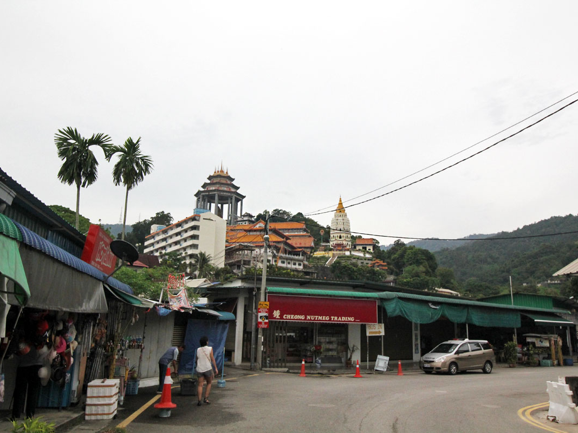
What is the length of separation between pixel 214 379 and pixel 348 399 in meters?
6.12

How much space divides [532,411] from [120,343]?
11.3 meters

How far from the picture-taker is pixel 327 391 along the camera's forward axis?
47.4 feet

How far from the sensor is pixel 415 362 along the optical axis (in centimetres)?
2798

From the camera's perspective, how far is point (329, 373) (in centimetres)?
2138

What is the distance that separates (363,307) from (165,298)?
36.8ft

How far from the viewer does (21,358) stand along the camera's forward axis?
26.6ft

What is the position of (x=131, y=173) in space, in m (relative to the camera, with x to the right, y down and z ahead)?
(-8.90, -2.43, 25.71)

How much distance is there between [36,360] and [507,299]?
4363 cm

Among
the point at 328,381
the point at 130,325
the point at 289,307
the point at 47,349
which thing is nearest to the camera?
the point at 47,349

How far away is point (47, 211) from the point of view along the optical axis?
9851 mm

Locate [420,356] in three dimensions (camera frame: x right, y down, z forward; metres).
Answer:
(8.27, 8.85, 28.73)

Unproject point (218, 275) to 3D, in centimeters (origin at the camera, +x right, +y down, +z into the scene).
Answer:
(-1169, 986, 7534)

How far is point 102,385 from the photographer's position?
902 centimetres

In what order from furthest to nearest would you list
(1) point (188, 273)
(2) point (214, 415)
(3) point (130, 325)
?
(1) point (188, 273) → (3) point (130, 325) → (2) point (214, 415)

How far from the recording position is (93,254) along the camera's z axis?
417 inches

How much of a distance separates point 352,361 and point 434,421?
14943 mm

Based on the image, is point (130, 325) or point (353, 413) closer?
point (353, 413)

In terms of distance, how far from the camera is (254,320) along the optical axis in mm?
22915

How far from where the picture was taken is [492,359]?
23.3 metres

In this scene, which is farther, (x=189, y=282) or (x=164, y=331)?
(x=189, y=282)

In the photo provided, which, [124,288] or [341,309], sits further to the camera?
[341,309]

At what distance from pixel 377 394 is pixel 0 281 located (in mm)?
11547
